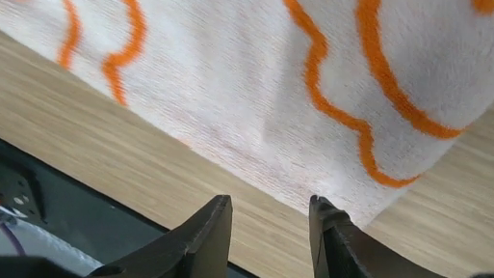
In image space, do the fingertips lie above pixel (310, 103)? no
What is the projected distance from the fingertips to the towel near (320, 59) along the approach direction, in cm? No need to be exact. about 4 cm
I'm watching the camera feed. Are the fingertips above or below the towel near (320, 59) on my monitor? below
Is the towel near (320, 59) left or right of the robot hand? right
